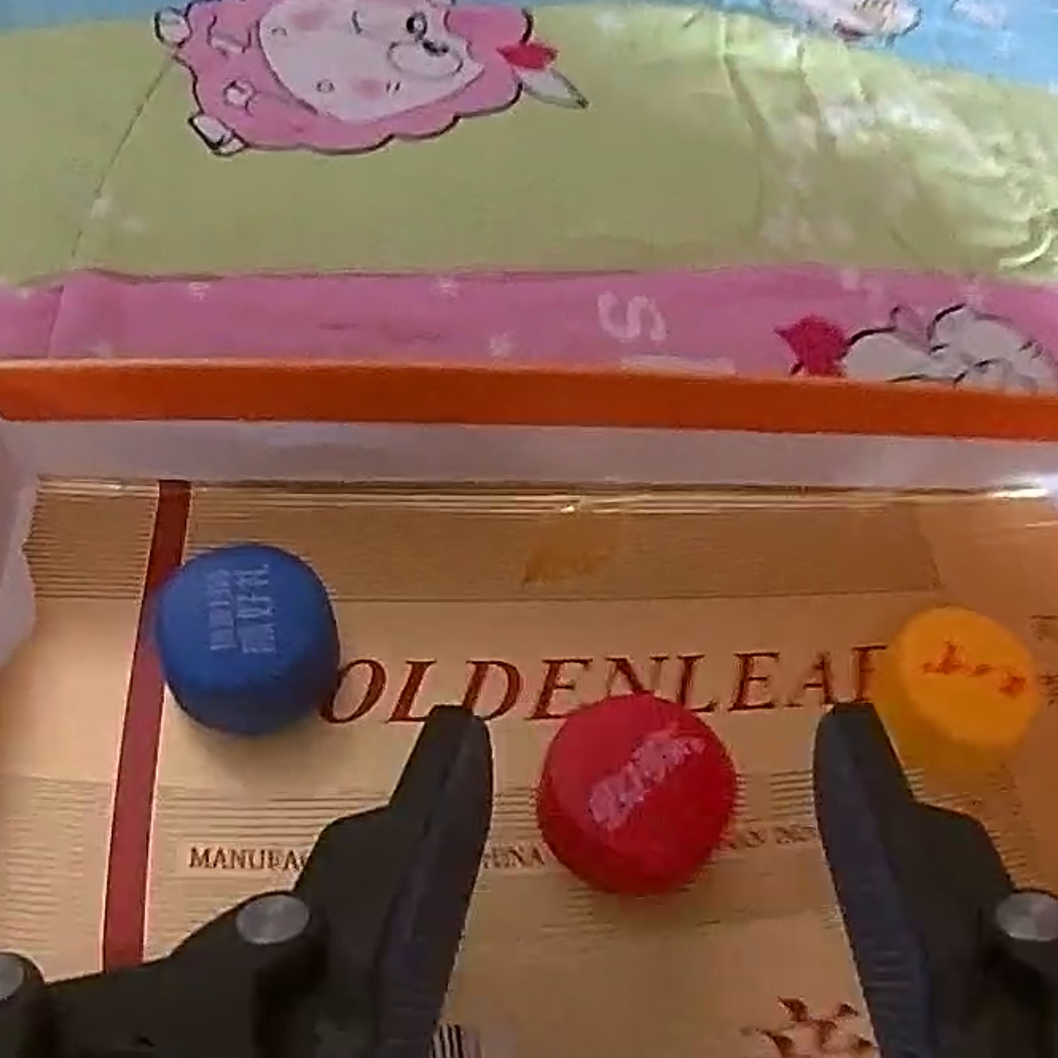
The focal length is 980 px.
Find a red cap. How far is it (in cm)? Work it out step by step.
Location: (639, 795)
Edge pixels: (543, 764), (730, 826)
Span in pixels = √((730 - 543)² + (826 - 764)²) = 197 px
Real span ≈ 3.0 cm
Distance from the camera = focal length × real span / span in pixels = 980 × 3.0 / 197 = 14.9 cm
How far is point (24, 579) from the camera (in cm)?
14.7
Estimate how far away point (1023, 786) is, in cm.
16.7
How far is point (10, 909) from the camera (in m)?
0.114
